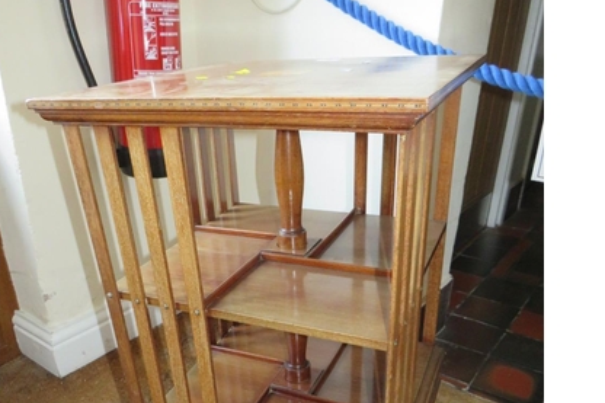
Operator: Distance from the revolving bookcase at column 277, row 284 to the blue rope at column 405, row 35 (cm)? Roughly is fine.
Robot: 57 centimeters
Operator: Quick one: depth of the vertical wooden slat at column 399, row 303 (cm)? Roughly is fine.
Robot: 103 centimeters
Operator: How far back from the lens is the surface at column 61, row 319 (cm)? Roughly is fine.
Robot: 167 centimeters
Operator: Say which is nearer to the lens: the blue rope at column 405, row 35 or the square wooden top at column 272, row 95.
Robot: The square wooden top
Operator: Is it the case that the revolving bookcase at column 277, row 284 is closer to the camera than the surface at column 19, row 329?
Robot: Yes
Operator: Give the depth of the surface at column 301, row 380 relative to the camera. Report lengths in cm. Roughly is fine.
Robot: 145 centimeters
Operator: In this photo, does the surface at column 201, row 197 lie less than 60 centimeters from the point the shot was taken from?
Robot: No
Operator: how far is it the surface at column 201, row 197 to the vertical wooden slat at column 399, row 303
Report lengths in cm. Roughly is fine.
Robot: 55 centimeters
